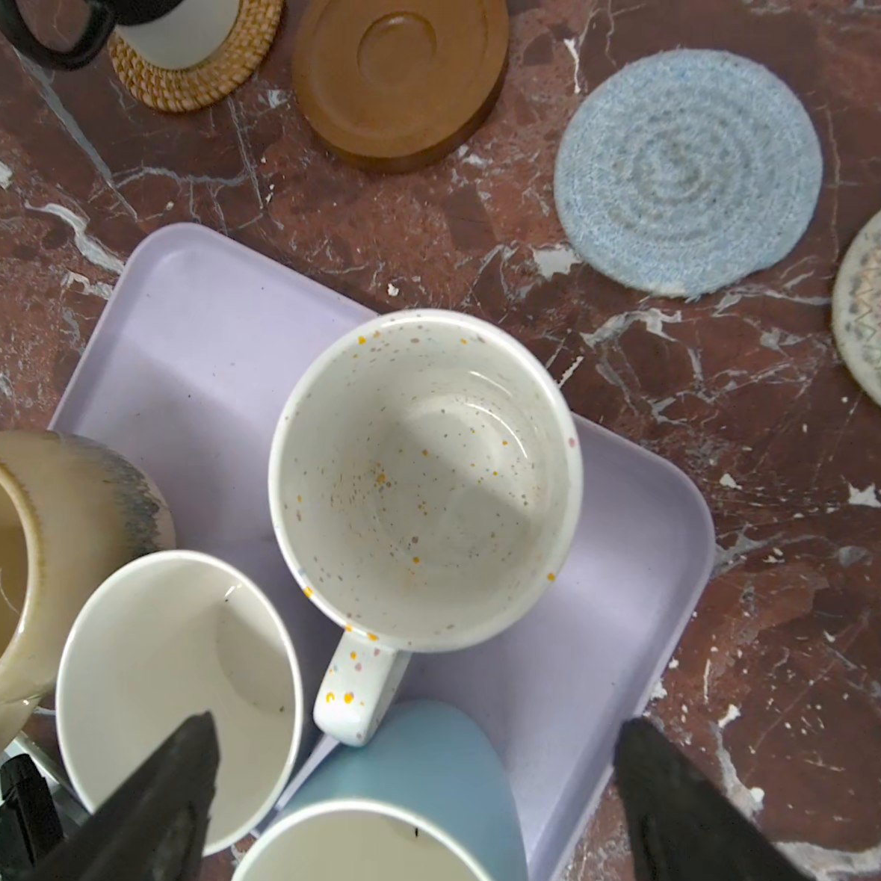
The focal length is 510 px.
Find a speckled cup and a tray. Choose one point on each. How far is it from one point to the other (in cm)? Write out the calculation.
Speckled cup: pixel (424, 481), depth ~ 22.9 cm
Tray: pixel (191, 334), depth ~ 26.7 cm
Difference across the image ~ 14.0 cm
Depth difference = 26.7 - 22.9 = 3.8 cm
Straight-line distance = sqrt(difference across the image**2 + depth difference**2) = sqrt(14.0**2 + 3.8**2) = 14.5 cm
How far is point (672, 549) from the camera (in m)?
0.212
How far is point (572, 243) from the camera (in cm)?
23.1
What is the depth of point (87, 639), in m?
0.172
